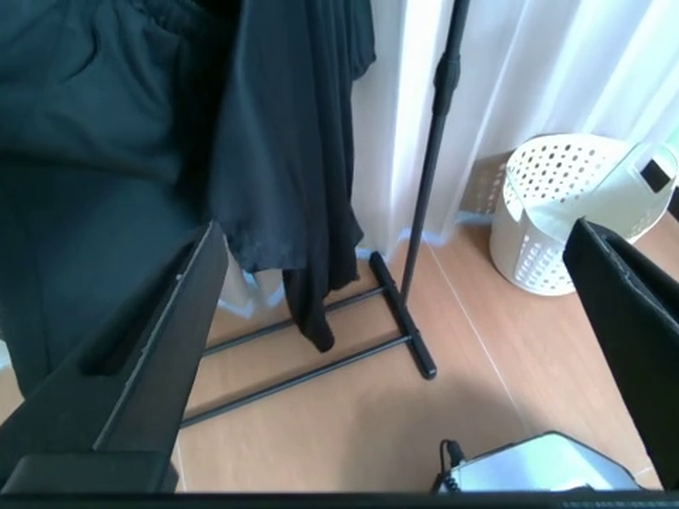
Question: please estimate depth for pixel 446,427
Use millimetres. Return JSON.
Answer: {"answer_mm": 1154}

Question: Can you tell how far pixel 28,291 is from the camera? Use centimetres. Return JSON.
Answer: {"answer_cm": 42.8}

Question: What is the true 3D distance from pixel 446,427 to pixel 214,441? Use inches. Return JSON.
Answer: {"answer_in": 22.9}

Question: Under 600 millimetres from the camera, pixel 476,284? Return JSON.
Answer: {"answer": false}

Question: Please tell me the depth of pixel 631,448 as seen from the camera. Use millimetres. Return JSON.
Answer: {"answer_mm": 1107}

